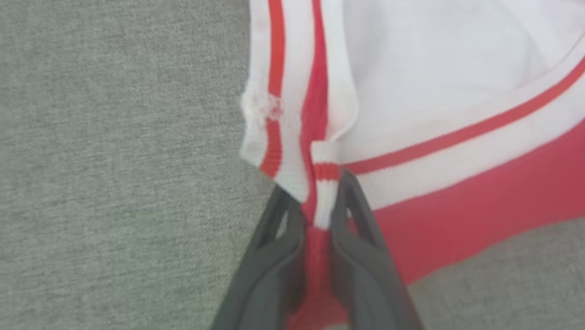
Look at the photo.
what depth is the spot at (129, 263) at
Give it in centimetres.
Its depth is about 14.1 cm.

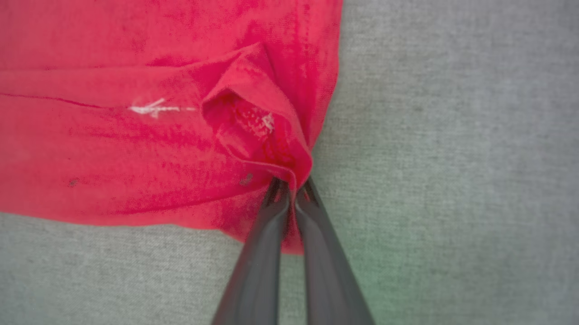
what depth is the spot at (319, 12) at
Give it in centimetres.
Its depth is about 8.6 cm.

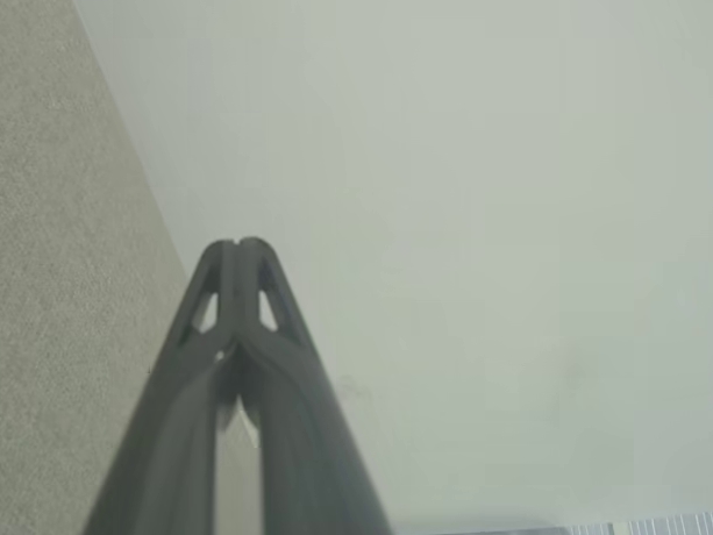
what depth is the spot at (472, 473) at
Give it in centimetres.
Its depth is about 109.2 cm.

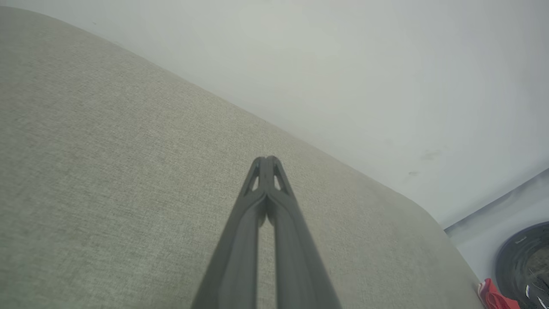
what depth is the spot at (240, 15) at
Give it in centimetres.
Its depth is about 50.1 cm.

